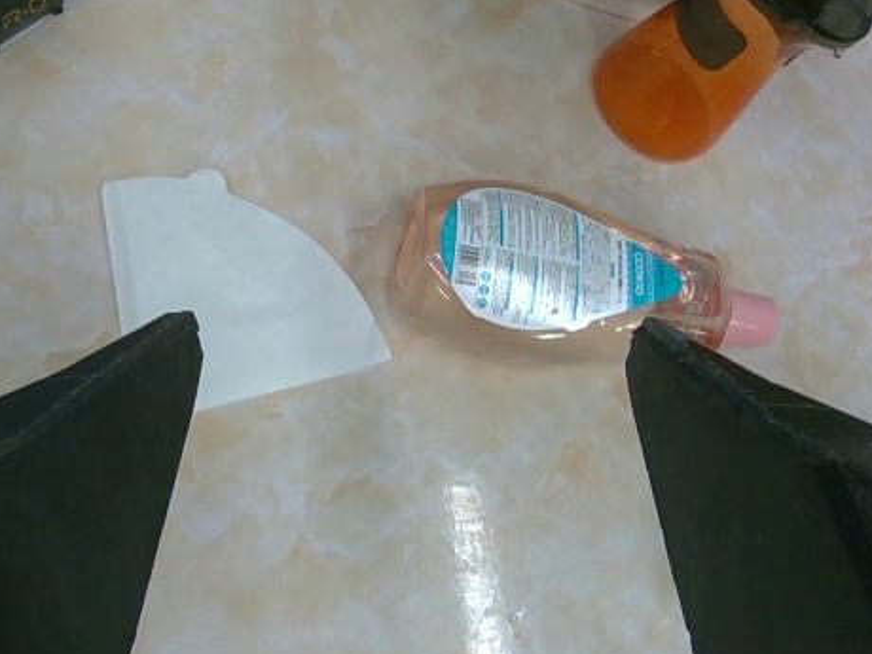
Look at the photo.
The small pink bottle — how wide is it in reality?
7.3 cm
